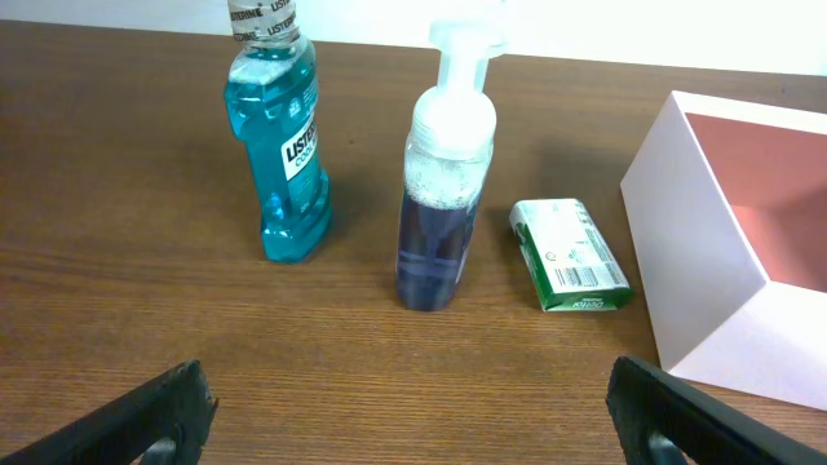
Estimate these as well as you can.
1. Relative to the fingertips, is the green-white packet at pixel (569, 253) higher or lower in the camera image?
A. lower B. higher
B
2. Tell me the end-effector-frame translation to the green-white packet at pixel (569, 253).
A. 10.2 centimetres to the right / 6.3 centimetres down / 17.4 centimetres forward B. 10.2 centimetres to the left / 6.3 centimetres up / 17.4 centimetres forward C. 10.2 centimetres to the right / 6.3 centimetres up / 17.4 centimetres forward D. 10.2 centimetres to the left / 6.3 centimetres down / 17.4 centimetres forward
A
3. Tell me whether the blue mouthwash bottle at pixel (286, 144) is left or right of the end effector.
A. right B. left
B
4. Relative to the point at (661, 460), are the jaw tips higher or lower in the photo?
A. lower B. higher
B
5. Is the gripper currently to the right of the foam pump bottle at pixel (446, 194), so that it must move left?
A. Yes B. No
B
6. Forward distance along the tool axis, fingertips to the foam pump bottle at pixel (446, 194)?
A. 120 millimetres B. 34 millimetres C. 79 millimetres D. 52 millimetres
A
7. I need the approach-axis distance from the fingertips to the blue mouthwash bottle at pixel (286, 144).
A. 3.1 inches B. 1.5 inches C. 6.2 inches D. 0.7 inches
C
